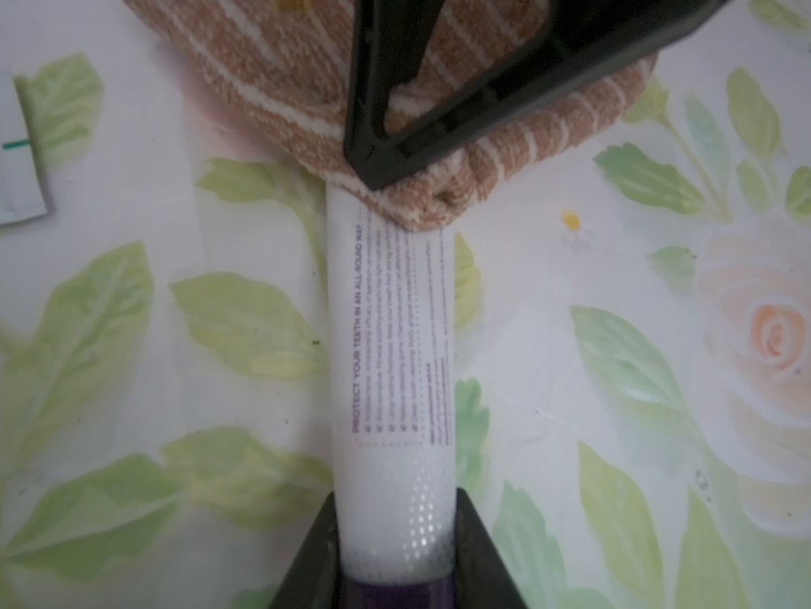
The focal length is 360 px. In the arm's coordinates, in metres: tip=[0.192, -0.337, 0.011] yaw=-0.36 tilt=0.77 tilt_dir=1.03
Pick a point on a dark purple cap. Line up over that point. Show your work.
Dark purple cap: pixel (392, 605)
Spot straight below the gripper: (403, 515)
Gap right in the picture ≈ -0.006 m
Gap up in the picture ≈ -0.011 m
Picture right, in the arm's axes = (cos(yaw), sin(yaw)) = (cos(-0.36), sin(-0.36)) = (0.936, -0.352)
Picture up, in the arm's axes = (-sin(yaw), cos(yaw)) = (0.352, 0.936)
Move = gap right × picture right + gap up × picture up = -0.006 × (0.936, -0.352) + (-0.011) × (0.352, 0.936) = (-0.009, -0.008) m
New position = tip + move = (0.192, -0.337) + (-0.009, -0.008) = (0.183, -0.345) m
Length of the move = √((-0.009)² + (-0.008)²) = 0.012 m
Lined up already (within 0.02 m)? 0.012 < 0.02, so yes
